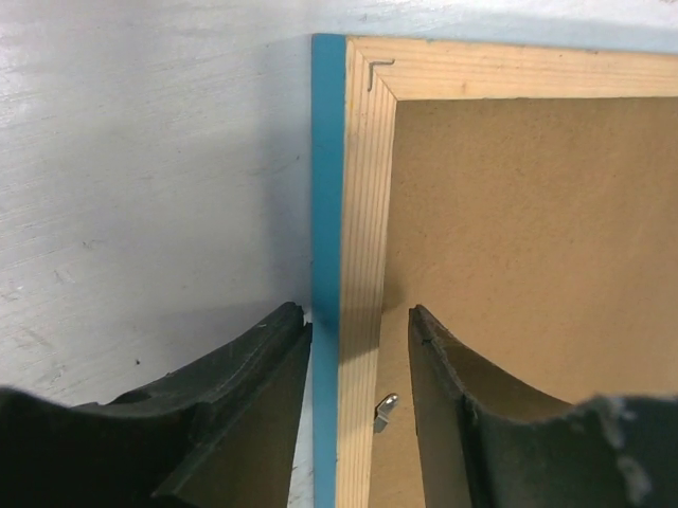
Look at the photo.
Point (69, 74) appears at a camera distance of 4 inches.
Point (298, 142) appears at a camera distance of 5 inches.
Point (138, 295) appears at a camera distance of 5 inches.
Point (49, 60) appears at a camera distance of 4 inches.
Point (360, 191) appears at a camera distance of 5 inches.
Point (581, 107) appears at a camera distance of 6 inches.
